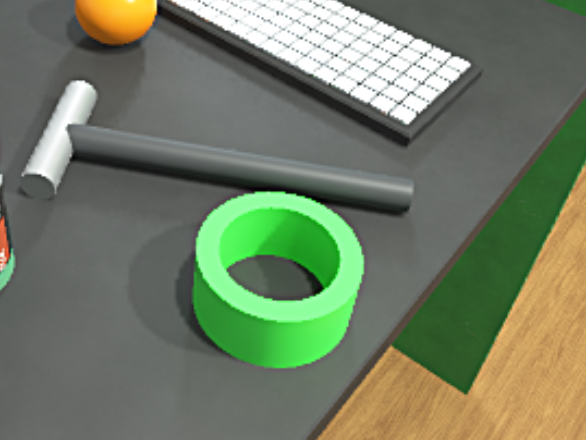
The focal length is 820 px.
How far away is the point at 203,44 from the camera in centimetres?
73.7

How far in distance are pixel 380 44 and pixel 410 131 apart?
12.0 cm

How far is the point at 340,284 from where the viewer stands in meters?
0.506

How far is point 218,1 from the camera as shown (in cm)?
75.9

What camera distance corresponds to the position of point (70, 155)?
1.963ft

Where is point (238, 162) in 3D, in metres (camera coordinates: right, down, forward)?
(-0.040, -0.042, 0.601)

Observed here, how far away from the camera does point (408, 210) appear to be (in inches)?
24.03

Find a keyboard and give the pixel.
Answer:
(279, 25)

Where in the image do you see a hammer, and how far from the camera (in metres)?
(194,160), 0.600 metres

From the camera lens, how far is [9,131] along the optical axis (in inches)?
24.61

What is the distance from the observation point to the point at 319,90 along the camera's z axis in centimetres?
69.1

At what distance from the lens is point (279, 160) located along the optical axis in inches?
23.87

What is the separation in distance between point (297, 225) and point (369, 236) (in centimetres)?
7.3

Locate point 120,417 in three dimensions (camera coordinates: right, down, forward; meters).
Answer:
(-0.100, 0.114, 0.478)
